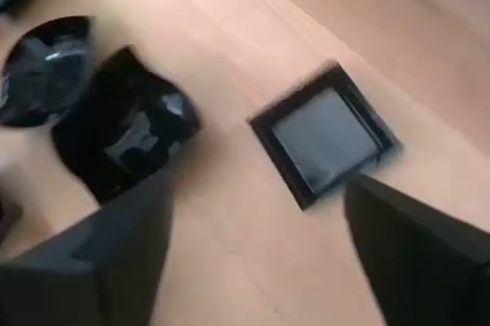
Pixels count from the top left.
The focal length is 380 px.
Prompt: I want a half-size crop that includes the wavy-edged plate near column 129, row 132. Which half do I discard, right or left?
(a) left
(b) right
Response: (b) right

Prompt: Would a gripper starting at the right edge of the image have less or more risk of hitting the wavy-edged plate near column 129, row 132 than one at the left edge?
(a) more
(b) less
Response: (b) less

